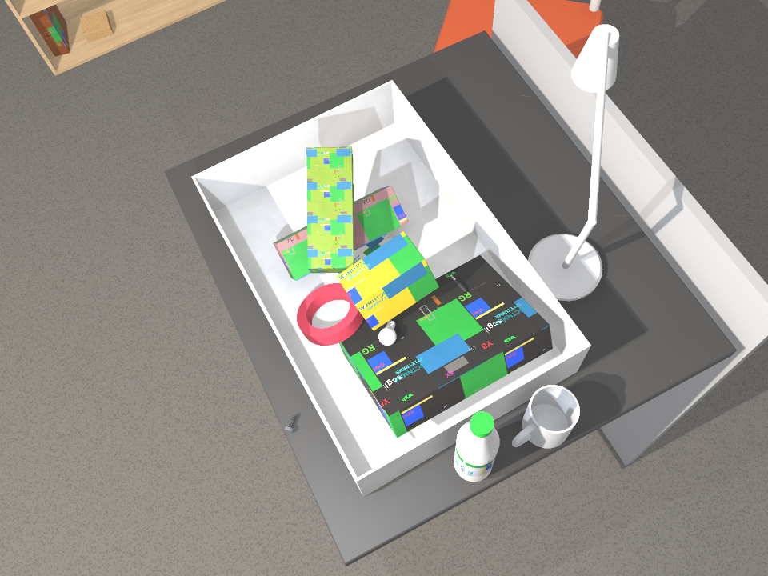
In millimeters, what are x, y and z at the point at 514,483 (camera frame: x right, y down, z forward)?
(356, 532, 2015)

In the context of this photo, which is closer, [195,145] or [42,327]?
[42,327]

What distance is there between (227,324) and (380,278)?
1.263m

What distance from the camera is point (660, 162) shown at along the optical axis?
1.248m

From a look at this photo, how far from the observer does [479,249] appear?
1.319m

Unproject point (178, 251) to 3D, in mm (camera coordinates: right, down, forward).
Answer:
(-662, -117, 2393)

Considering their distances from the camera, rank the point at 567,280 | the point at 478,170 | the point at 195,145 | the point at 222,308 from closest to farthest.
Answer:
the point at 567,280 → the point at 478,170 → the point at 222,308 → the point at 195,145

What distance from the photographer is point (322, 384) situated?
122.7 centimetres

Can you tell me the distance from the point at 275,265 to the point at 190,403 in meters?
0.992

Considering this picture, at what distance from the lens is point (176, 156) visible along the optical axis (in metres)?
2.558

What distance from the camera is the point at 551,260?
1284mm

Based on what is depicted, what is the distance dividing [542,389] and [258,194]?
64.3 centimetres

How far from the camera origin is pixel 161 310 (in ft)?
7.563

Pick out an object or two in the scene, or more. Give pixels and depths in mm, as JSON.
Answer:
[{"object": "bulb", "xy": [388, 334], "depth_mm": 1143}]

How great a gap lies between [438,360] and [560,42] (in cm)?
66.8

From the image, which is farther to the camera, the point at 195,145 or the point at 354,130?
the point at 195,145

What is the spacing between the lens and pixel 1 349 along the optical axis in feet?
7.477

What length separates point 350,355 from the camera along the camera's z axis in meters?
1.166
